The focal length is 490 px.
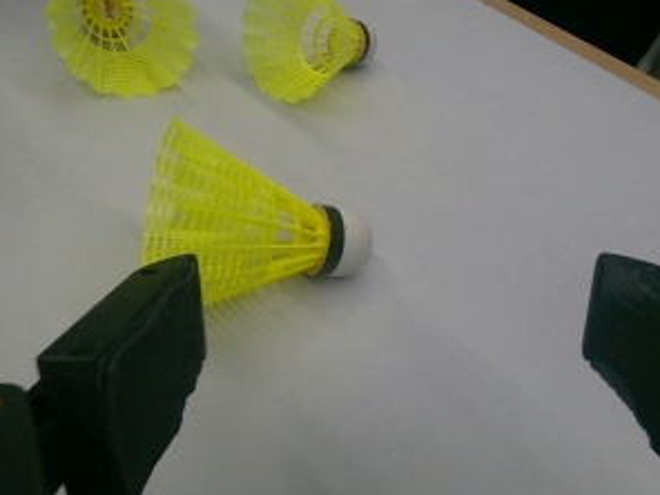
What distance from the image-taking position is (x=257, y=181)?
0.526ft

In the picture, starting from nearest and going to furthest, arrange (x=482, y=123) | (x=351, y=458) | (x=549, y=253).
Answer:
(x=351, y=458), (x=549, y=253), (x=482, y=123)

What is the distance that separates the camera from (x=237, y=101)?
0.259 m

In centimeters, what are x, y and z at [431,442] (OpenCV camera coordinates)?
(3.3, 6.3, 15.4)

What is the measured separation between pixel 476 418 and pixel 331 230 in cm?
8.1

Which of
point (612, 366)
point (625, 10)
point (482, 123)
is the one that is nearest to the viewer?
point (612, 366)

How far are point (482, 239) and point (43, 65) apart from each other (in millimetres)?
234

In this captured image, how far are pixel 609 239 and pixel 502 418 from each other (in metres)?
0.128

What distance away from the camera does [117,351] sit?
65mm

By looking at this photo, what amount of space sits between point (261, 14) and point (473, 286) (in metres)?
0.184

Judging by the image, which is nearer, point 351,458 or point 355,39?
point 351,458

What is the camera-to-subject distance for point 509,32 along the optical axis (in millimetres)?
394

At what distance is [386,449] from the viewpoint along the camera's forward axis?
15.1 cm

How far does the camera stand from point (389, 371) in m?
0.169

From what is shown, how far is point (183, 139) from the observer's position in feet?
0.500

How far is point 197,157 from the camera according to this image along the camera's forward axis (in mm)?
151

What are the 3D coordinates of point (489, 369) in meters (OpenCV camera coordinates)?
(0.059, 0.045, 0.177)

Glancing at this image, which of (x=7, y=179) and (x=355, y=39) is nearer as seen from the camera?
(x=7, y=179)

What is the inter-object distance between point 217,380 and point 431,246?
0.108 meters

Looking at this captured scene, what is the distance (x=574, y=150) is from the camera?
29.0 centimetres

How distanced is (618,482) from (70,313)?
19.0 centimetres

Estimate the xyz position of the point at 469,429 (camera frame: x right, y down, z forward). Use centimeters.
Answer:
(4.7, 6.1, 16.0)

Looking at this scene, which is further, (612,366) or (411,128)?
(411,128)
